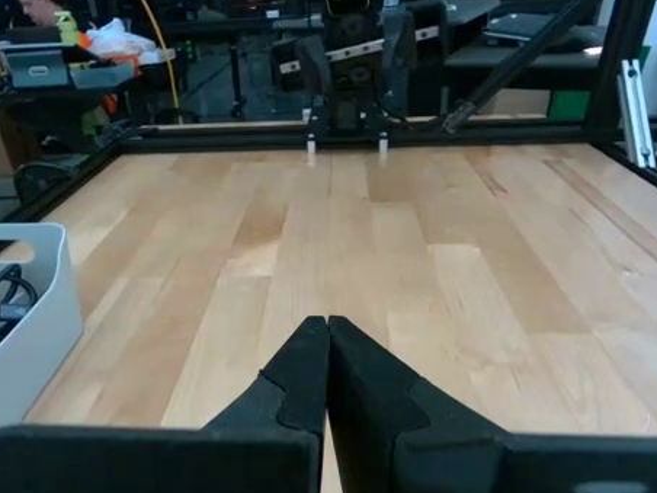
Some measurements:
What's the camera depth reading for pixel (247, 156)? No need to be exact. 780 millimeters
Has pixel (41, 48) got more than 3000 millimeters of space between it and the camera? Nope
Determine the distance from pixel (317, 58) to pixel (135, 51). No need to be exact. 2890 millimeters
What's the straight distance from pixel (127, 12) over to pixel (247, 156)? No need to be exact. 3274 millimeters
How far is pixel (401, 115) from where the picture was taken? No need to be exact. 811 millimeters
